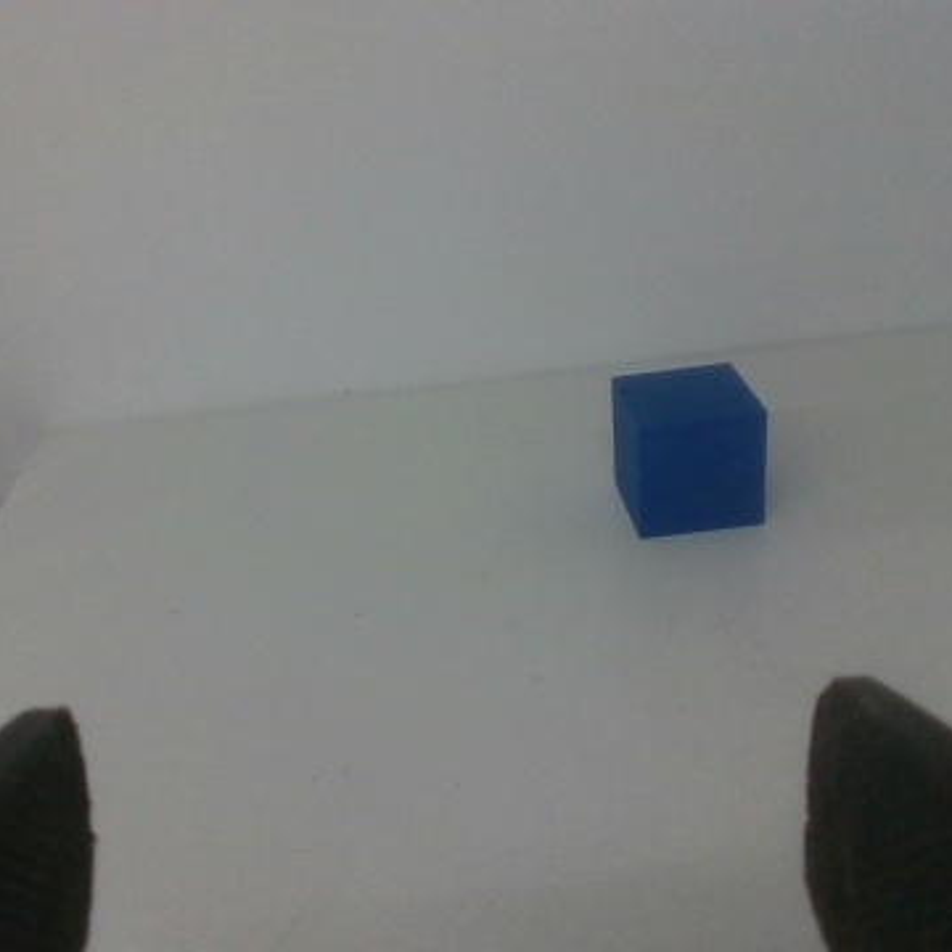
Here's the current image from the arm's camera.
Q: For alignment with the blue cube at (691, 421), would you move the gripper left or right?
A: Right
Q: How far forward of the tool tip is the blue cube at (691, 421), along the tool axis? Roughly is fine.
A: 33cm
